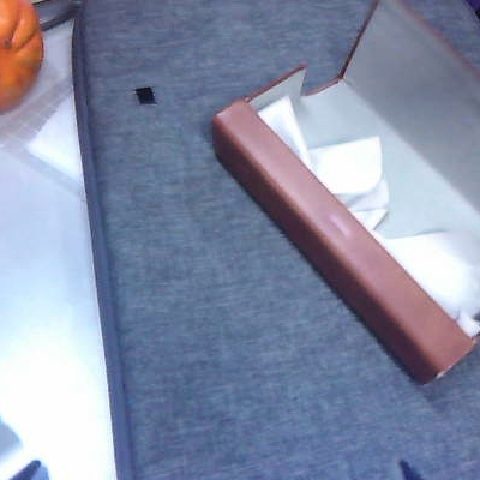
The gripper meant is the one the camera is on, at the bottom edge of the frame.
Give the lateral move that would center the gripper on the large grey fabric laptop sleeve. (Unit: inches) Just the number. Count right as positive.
+0.2
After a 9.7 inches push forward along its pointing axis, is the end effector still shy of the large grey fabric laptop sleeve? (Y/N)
N.
